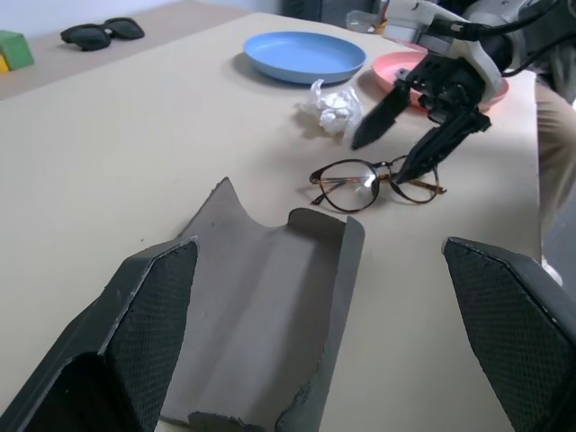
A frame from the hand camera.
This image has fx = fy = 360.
Input: If you stretched a string from the spot at pixel <354, 153> straight to the spot at pixel <273, 158>, how long would it be?
Output: Estimated: 8.5 centimeters.
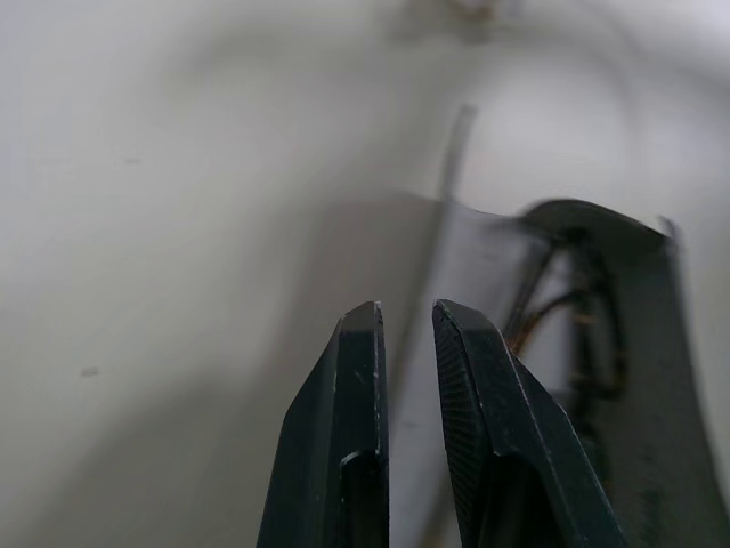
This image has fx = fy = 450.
Input: If you stretched a string from the spot at pixel <467, 277> straight to the spot at pixel <343, 322>, how long would it be?
Output: Estimated: 8.8 centimeters.
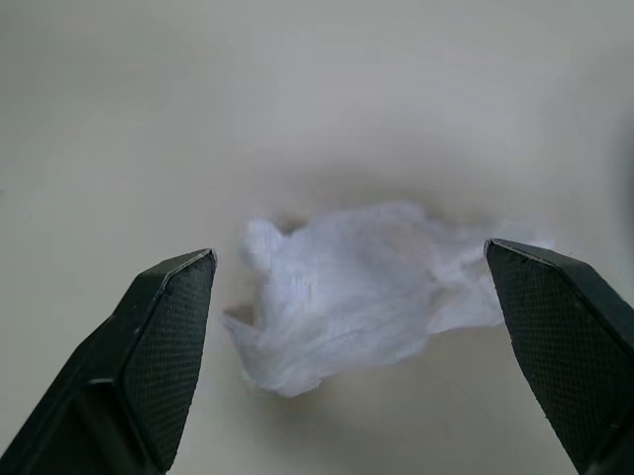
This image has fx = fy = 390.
Input: If you stretched a string from the spot at pixel <342, 247> straight to the spot at pixel <568, 393>, how long would it be?
Output: Estimated: 8.2 centimeters.
